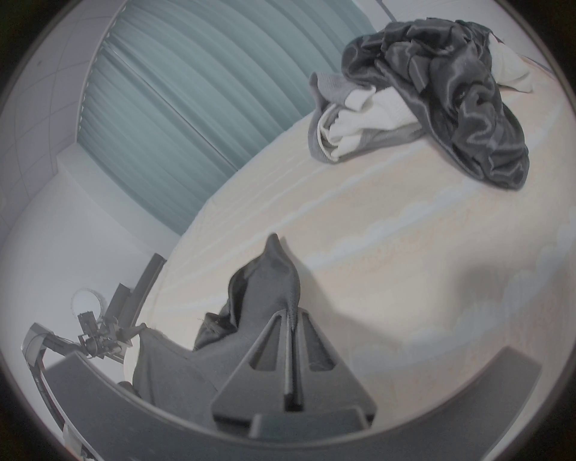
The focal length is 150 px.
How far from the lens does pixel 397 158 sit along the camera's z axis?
0.432 feet

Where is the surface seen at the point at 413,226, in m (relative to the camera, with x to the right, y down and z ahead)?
(0.084, -0.002, 0.087)

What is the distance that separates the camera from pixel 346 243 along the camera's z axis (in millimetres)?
118

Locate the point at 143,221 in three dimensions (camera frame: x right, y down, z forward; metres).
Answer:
(-2.065, -0.124, 1.733)

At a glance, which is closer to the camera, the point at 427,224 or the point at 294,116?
the point at 427,224

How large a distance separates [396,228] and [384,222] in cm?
1.1

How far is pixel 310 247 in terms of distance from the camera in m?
0.141

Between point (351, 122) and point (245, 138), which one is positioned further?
point (245, 138)

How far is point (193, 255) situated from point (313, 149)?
43.1 cm

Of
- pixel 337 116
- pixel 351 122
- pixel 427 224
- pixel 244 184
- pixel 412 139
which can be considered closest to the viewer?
pixel 427 224

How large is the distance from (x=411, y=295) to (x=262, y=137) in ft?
4.708

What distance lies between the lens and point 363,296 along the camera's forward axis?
8.5cm

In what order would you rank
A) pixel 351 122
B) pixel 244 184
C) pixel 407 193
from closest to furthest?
pixel 407 193 < pixel 351 122 < pixel 244 184

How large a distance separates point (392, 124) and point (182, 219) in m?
2.392

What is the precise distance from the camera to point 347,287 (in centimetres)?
9.5

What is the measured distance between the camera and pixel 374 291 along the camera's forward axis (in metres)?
0.082

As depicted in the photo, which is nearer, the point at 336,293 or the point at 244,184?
the point at 336,293

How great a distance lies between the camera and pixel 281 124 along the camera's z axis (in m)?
1.122

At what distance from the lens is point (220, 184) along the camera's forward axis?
1.536 m

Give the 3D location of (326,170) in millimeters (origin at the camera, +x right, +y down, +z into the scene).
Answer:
(55, -85, 211)

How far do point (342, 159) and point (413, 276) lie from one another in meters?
0.180

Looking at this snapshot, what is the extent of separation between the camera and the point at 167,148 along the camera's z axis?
1236mm

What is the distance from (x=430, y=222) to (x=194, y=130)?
5.569 feet
